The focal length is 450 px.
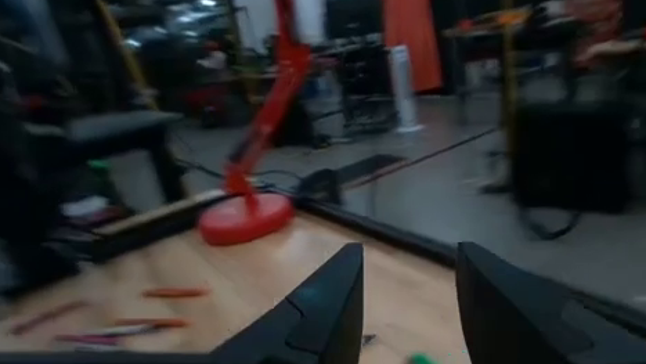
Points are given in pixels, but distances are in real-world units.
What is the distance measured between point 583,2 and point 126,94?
8.562 feet

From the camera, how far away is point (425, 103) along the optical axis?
5.49 m

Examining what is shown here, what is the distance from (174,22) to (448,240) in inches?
166.45

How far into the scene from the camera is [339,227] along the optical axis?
65.1 cm

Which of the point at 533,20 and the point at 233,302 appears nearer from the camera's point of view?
the point at 233,302

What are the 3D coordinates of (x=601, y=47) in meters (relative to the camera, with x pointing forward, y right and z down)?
(2.187, 1.437, -0.695)

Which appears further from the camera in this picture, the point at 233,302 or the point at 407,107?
the point at 407,107

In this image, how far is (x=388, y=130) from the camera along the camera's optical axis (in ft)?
15.80

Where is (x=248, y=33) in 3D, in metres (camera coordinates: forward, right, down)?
(5.375, -0.859, -1.732)

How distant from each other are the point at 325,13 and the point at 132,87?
12.083 feet

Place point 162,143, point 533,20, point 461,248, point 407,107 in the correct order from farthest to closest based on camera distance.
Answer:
1. point 407,107
2. point 533,20
3. point 162,143
4. point 461,248

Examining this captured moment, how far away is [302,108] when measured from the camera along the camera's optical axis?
4.82m

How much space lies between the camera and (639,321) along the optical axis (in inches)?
12.69

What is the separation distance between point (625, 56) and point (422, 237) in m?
2.29

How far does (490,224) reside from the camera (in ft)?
7.55

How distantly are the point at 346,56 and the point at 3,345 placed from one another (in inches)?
181.94

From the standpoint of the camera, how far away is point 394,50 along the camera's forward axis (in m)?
4.59

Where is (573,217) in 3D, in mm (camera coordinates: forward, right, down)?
(2100, 1232, 177)

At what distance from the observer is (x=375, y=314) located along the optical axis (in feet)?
1.41

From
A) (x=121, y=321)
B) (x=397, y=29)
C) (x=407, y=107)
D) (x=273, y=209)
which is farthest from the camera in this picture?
(x=397, y=29)

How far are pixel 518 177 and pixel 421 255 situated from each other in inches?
80.72

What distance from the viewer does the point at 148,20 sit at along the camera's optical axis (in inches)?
199.31

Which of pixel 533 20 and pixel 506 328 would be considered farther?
pixel 533 20
